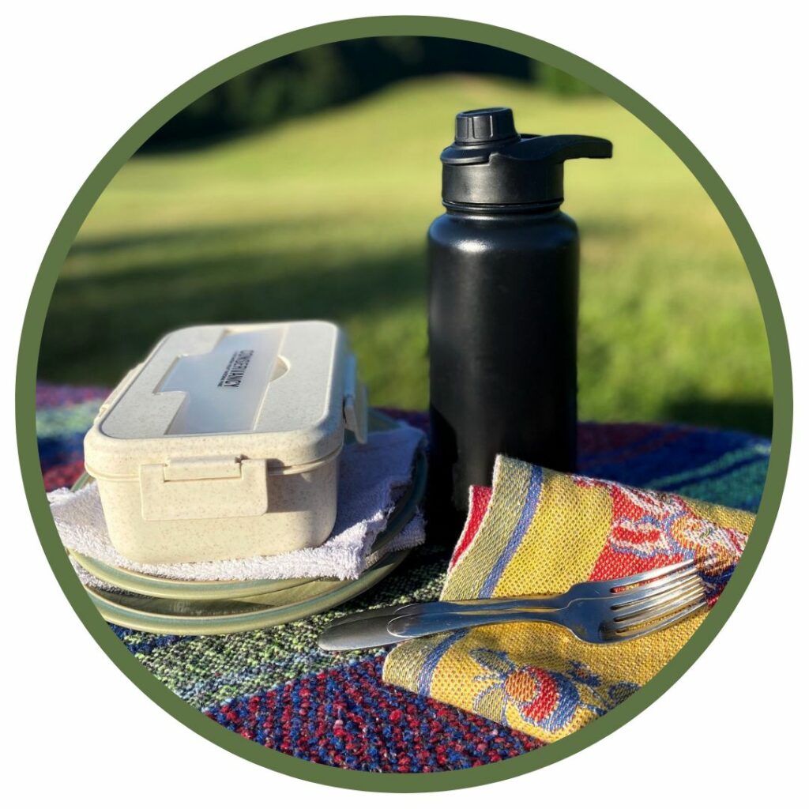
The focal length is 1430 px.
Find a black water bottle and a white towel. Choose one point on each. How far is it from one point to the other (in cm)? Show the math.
Black water bottle: pixel (503, 304), depth: about 84.2 cm
White towel: pixel (329, 558), depth: about 79.6 cm
Difference in the image plane: about 17.6 cm
Depth difference = 84.2 - 79.6 = 4.6 cm
Total distance = sqrt(difference in the image plane^2 + depth difference^2) = sqrt(17.6^2 + 4.6^2) = 18.2 cm
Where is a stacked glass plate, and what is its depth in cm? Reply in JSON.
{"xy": [243, 596], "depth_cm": 78.8}
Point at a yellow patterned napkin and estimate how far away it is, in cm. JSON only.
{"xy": [554, 561], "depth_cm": 81.8}
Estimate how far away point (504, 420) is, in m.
0.866
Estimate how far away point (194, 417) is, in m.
0.803
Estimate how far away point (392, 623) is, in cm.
77.6
